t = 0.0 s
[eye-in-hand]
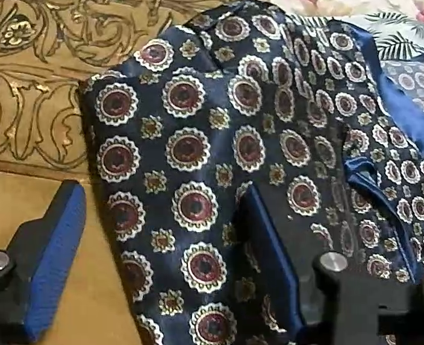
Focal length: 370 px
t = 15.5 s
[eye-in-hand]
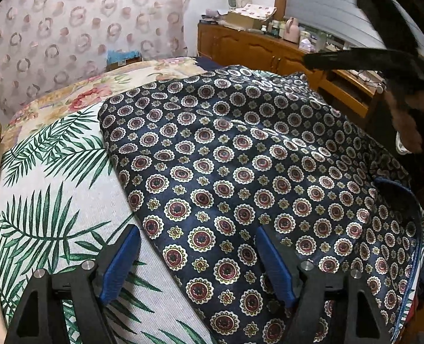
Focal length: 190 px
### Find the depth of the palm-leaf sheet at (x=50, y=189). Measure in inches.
That's 5.1 inches.

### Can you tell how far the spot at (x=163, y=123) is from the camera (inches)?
Somewhere near 6.8 inches.

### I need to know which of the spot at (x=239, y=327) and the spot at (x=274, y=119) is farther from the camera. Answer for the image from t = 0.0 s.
The spot at (x=274, y=119) is further.

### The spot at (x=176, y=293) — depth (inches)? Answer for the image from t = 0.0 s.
Depth: 4.1 inches.

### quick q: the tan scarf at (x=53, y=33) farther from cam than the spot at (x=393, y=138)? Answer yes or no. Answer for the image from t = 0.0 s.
no

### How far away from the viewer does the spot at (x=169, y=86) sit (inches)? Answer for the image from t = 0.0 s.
Roughly 4.7 inches from the viewpoint.

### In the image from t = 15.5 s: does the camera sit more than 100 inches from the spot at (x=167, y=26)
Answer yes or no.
no

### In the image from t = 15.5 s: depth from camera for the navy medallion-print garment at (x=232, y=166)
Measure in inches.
It's roughly 6.2 inches from the lens.

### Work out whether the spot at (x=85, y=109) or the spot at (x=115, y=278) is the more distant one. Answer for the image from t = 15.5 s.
The spot at (x=85, y=109) sits farther back.

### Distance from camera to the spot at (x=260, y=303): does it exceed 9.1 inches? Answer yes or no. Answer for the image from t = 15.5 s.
no

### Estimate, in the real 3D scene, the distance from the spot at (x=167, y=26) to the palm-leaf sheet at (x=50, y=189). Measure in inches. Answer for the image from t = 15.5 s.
Around 82.0 inches, point to point.

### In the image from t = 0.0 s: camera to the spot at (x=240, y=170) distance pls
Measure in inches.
The camera is 4.8 inches from the spot at (x=240, y=170).

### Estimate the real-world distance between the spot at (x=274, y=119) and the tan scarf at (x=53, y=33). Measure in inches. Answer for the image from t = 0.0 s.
Around 3.6 inches.

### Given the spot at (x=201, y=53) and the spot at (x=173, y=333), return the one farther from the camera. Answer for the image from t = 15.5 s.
The spot at (x=201, y=53).

